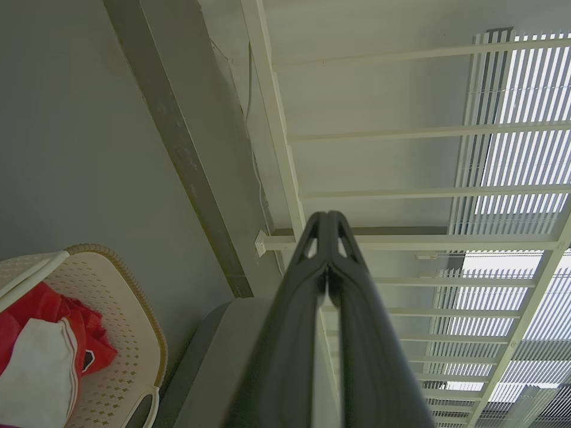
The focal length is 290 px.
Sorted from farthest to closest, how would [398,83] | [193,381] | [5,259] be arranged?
[398,83] > [193,381] > [5,259]

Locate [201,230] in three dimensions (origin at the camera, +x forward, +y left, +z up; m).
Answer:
(0.840, 0.232, -0.045)

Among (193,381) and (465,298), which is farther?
(465,298)

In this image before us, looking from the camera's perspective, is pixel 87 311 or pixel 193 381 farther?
pixel 193 381

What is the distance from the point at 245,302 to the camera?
0.780m

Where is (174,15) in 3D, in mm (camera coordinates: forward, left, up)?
(623, 239, 427)

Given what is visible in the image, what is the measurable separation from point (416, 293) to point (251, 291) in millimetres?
669

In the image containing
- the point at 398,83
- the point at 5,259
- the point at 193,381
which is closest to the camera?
the point at 5,259

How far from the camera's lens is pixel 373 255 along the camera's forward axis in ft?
3.987

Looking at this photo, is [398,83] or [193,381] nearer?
[193,381]

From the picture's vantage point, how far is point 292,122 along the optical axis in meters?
1.000

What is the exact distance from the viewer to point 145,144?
0.643 meters

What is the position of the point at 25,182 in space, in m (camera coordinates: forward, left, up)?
(0.424, 0.362, 0.045)

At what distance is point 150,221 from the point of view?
2.158 feet

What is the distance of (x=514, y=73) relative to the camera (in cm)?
66.6

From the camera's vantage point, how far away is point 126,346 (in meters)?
0.497

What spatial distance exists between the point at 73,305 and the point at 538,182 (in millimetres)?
1120

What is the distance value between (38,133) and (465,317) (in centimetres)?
136.5

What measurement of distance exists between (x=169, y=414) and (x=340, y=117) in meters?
0.907

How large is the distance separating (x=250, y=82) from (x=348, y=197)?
0.451 metres

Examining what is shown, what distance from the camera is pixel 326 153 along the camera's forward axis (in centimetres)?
105.2

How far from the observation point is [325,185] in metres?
1.139

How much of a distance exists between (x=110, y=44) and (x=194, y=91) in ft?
0.612
